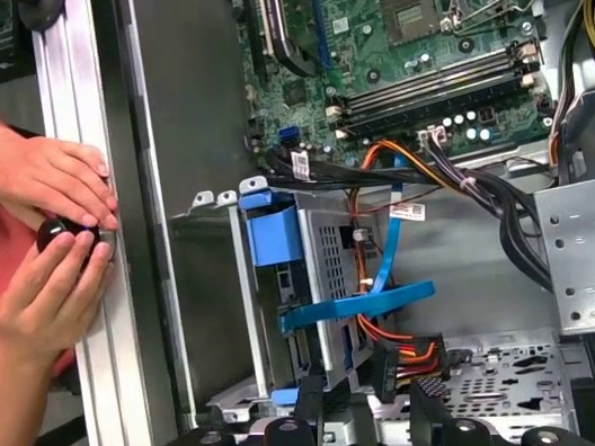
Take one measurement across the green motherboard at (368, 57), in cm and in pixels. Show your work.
True size: about 25.4 cm
Opposite edges: (243, 57), (538, 57)
Size in the image = 538 - 243 = 295 px
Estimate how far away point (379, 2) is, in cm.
36.8
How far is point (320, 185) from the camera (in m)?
0.321
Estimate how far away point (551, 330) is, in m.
0.334
